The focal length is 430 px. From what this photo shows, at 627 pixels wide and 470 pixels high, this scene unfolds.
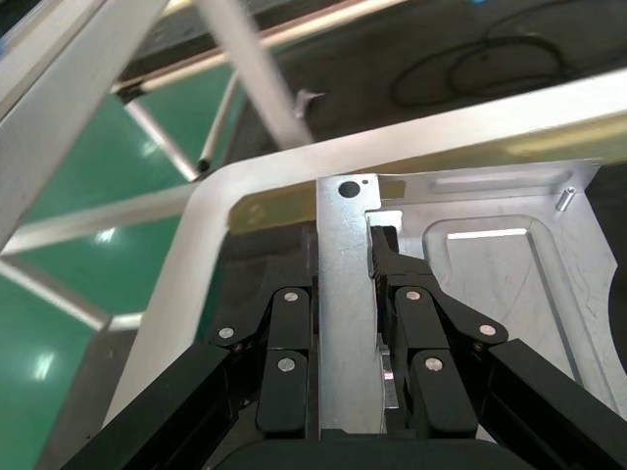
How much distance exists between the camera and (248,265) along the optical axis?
0.34 m

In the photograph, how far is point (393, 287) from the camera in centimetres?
12.5

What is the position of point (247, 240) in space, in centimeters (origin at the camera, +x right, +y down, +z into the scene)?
(-5.5, 0.5, 35.9)

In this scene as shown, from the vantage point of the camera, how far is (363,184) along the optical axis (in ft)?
0.57

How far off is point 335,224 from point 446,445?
0.337 feet

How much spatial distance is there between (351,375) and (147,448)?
0.230 feet

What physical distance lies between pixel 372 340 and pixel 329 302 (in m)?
0.02

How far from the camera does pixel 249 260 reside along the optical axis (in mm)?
342

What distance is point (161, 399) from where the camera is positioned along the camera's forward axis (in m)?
0.09

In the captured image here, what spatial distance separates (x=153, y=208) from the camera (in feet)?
2.10

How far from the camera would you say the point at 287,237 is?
1.112 feet

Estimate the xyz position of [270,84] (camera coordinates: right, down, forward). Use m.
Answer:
(-0.047, -0.167, 0.475)

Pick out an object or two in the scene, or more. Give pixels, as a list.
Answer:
- plate (509,284)

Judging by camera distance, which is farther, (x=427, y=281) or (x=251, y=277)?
(x=251, y=277)

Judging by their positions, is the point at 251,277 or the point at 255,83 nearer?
the point at 251,277

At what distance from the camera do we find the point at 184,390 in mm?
90

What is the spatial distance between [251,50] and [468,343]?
1.357 feet
